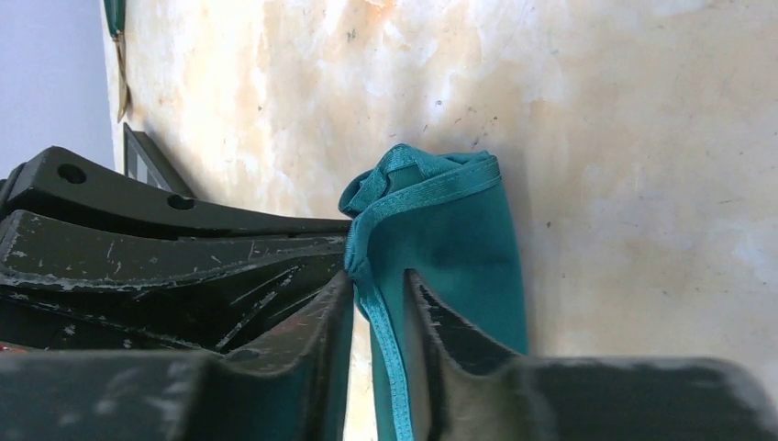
Q1. Relative to my fingertips, how far to the side is the narrow teal-green cloth case at (425,204)? No need to be exact. Tell me briefly.
A1. 16 mm right, roughly.

Q2. How far is it, along the gripper's heading, from the fingertips to the narrow teal-green cloth case at (425,204)? No need to be exact. Tell me briefly.
A2. About 13 mm along the axis.

